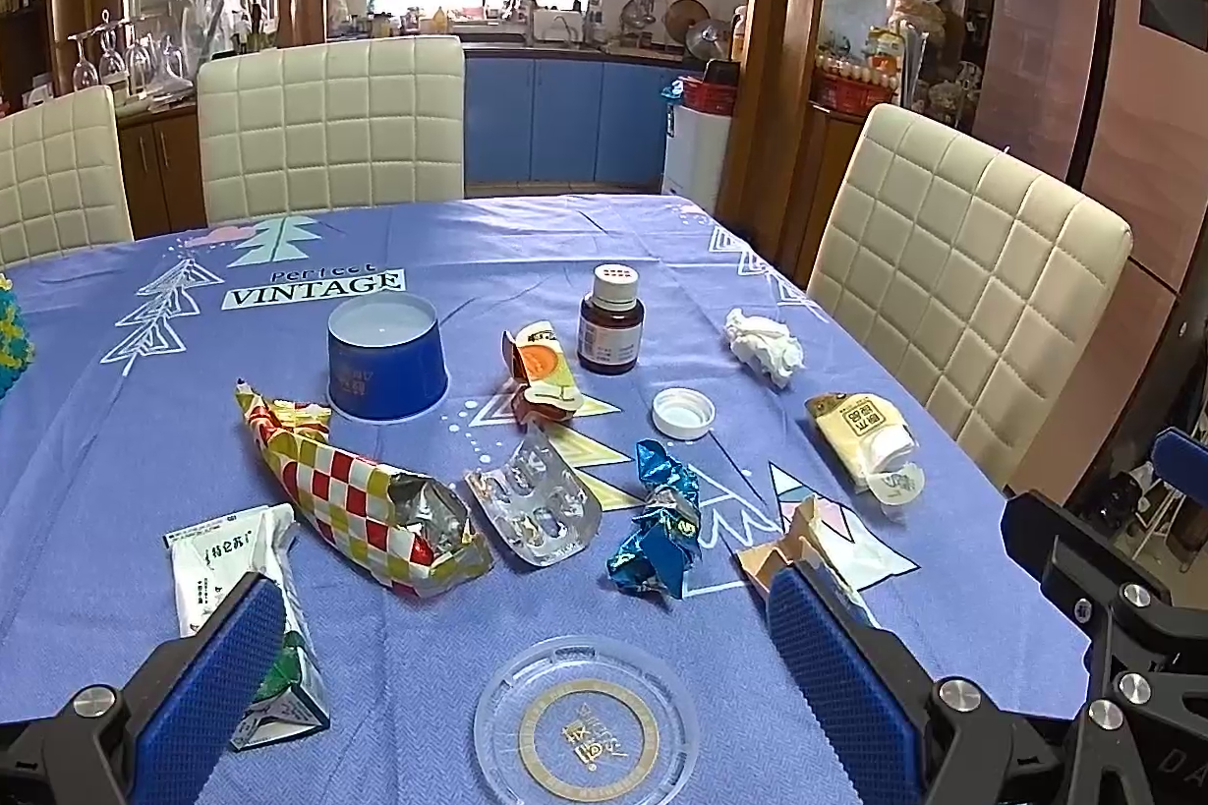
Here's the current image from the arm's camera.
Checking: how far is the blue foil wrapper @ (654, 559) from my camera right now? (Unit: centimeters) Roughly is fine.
27 cm from the camera.

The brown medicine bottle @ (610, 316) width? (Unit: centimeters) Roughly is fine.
The brown medicine bottle @ (610, 316): about 4 cm.

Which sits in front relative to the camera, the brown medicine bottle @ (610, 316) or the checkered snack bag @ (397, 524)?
The checkered snack bag sits closer.

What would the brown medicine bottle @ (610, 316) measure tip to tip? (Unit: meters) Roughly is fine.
0.08 m, roughly.

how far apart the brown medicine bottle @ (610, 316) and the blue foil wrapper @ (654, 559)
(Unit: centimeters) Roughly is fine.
Roughly 19 cm.

